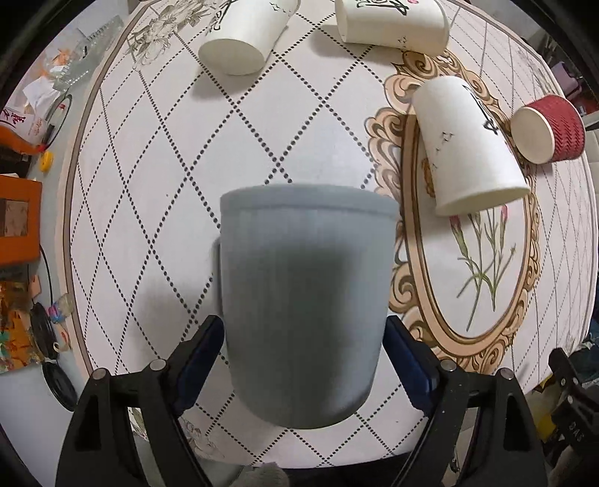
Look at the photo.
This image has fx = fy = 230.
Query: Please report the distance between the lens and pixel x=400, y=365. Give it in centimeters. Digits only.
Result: 8.4
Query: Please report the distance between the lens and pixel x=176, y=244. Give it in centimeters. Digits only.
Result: 15.5
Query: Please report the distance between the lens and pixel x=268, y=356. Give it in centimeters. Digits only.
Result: 7.9
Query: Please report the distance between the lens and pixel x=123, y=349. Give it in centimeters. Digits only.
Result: 16.0
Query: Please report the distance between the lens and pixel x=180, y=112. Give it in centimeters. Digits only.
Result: 14.9
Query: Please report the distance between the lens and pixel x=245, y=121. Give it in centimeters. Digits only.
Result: 15.0
